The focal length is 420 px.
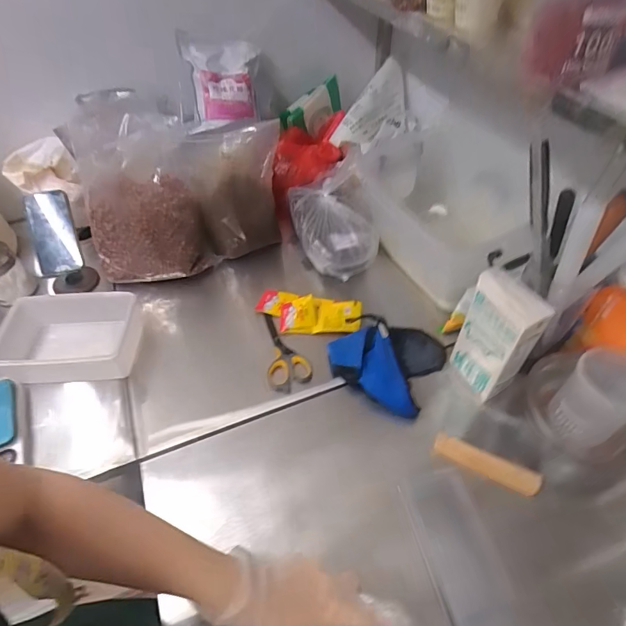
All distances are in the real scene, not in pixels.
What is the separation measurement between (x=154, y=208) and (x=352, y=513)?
2.088ft

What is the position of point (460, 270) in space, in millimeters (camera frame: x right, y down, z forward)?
(270, -78, 771)

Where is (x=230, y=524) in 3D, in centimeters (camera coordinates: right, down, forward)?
(-11.4, 29.2, 58.2)

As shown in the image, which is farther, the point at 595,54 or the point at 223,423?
the point at 223,423

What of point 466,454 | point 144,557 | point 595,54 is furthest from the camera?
point 466,454

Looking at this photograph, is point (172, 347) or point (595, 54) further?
point (172, 347)

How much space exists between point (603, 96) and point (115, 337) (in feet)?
2.689

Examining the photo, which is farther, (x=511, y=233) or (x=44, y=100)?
(x=44, y=100)

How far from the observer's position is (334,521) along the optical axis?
0.581 metres

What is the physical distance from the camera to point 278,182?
99.6cm

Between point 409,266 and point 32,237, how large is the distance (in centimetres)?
73.8

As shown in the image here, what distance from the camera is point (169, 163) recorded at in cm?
83.2

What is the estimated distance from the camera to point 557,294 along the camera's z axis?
2.042ft

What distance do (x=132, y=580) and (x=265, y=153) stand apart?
0.709 meters

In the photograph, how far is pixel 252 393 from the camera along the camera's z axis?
71.8 cm

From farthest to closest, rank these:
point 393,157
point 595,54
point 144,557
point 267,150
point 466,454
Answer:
point 393,157, point 267,150, point 466,454, point 595,54, point 144,557

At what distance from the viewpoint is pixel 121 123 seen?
0.843 meters

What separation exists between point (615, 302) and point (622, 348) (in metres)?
0.075

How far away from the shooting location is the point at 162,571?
0.367 m

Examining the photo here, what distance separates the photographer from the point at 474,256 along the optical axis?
0.715 metres

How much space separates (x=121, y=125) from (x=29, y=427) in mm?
592

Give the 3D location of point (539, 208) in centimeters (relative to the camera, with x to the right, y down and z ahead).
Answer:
(30.9, -14.3, 57.4)

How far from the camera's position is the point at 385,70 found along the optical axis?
3.315ft
